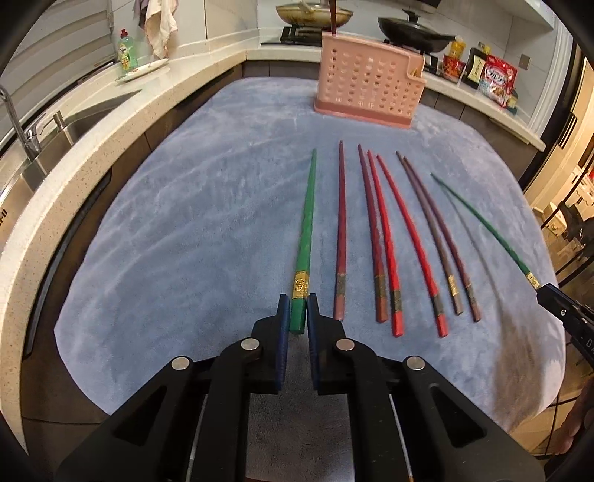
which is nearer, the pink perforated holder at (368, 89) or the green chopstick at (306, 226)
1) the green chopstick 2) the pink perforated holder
1
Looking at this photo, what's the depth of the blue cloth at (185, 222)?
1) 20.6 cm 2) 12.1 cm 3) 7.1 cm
1
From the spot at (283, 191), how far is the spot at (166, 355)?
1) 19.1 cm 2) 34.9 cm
1
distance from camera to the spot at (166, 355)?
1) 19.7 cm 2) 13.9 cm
2
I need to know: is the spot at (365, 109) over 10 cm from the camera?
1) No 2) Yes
2
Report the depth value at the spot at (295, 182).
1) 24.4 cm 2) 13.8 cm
1
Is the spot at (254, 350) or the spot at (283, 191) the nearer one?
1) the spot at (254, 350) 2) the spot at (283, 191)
1
